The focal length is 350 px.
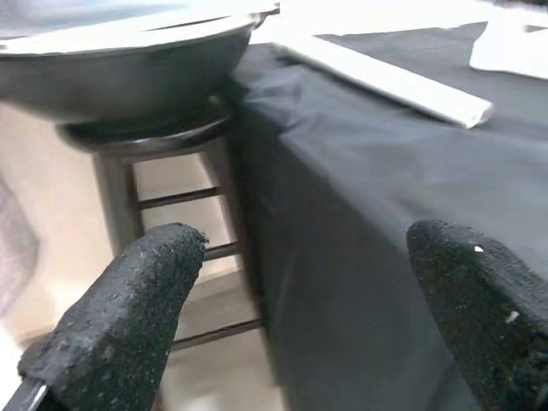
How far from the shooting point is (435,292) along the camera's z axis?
0.290 feet

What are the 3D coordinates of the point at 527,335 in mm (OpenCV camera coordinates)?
(42, 22, 60)

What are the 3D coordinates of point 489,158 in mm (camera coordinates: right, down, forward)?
(158, -36, 261)

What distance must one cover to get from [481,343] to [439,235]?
26 millimetres

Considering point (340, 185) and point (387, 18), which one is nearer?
point (340, 185)

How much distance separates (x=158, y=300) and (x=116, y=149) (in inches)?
17.06

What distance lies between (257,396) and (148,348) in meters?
0.86

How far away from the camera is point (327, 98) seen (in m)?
0.40

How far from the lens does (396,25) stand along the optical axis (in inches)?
31.47

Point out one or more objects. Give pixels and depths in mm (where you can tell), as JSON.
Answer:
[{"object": "metal bowl", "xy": [128, 68]}, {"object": "table leg", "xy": [385, 77], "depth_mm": 412}]

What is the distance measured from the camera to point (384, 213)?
22.6 centimetres

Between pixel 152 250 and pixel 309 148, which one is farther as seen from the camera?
pixel 309 148

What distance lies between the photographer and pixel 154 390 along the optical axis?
7.3cm

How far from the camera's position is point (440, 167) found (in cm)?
25.6

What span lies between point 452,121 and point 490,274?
12.15 inches

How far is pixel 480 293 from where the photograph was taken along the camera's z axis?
70mm

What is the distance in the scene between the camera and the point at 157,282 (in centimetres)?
7.3

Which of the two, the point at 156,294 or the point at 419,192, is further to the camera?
the point at 419,192
